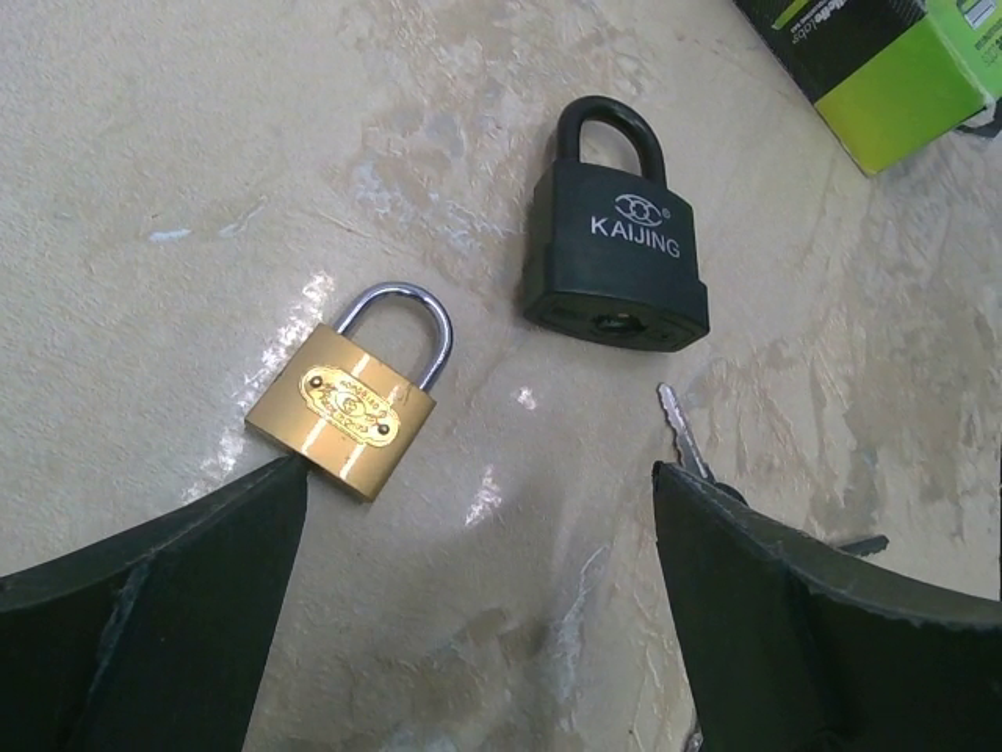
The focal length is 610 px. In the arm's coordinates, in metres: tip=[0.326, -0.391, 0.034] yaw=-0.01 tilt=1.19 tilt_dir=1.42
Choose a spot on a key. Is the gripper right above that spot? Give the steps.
Key: at (684, 439)
Where the gripper would land: (453, 493)
Error right in the image ≈ 0.078 m
Error up in the image ≈ 0.022 m
Image right, in the arm's axes = (cos(yaw), sin(yaw)) = (cos(-0.01), sin(-0.01)) = (1.000, -0.010)
Image up, in the arm's axes = (-sin(yaw), cos(yaw)) = (0.010, 1.000)
Move = error right × image right + error up × image up = 0.078 × (1.000, -0.010) + 0.022 × (0.010, 1.000) = (0.078, 0.021) m
Target = tip + move = (0.326, -0.391) + (0.078, 0.021) = (0.404, -0.370) m
Length of the move = √(0.078² + 0.021²) = 0.081 m
Lined up (within 0.02 m)? 0.081 ≥ 0.02, so no
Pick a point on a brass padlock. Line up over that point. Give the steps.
Brass padlock: at (354, 400)
Where the gripper would land: (453, 493)
Error right in the image ≈ -0.030 m
Error up in the image ≈ 0.020 m
Image right, in the arm's axes = (cos(yaw), sin(yaw)) = (cos(-0.01), sin(-0.01)) = (1.000, -0.010)
Image up, in the arm's axes = (-sin(yaw), cos(yaw)) = (0.010, 1.000)
Move = error right × image right + error up × image up = -0.030 × (1.000, -0.010) + 0.020 × (0.010, 1.000) = (-0.030, 0.020) m
Target = tip + move = (0.326, -0.391) + (-0.030, 0.020) = (0.296, -0.371) m
Length of the move = √((-0.030)² + 0.020²) = 0.036 m
Lined up to begin with (within 0.02 m)? 0.036 ≥ 0.02, so no
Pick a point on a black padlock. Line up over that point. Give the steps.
Black padlock: at (612, 267)
Where the gripper would land: (453, 493)
Error right in the image ≈ 0.037 m
Error up in the image ≈ 0.061 m
Image right, in the arm's axes = (cos(yaw), sin(yaw)) = (cos(-0.01), sin(-0.01)) = (1.000, -0.010)
Image up, in the arm's axes = (-sin(yaw), cos(yaw)) = (0.010, 1.000)
Move = error right × image right + error up × image up = 0.037 × (1.000, -0.010) + 0.061 × (0.010, 1.000) = (0.038, 0.061) m
Target = tip + move = (0.326, -0.391) + (0.038, 0.061) = (0.364, -0.330) m
Length of the move = √(0.038² + 0.061²) = 0.072 m
Lined up to begin with (within 0.02 m)? 0.072 ≥ 0.02, so no
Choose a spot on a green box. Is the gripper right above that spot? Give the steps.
Green box: at (893, 63)
Where the gripper would land: (453, 493)
Error right in the image ≈ 0.172 m
Error up in the image ≈ 0.180 m
Image right, in the arm's axes = (cos(yaw), sin(yaw)) = (cos(-0.01), sin(-0.01)) = (1.000, -0.010)
Image up, in the arm's axes = (-sin(yaw), cos(yaw)) = (0.010, 1.000)
Move = error right × image right + error up × image up = 0.172 × (1.000, -0.010) + 0.180 × (0.010, 1.000) = (0.174, 0.178) m
Target = tip + move = (0.326, -0.391) + (0.174, 0.178) = (0.500, -0.213) m
Length of the move = √(0.174² + 0.178²) = 0.249 m
Lined up (within 0.02 m)? 0.249 ≥ 0.02, so no
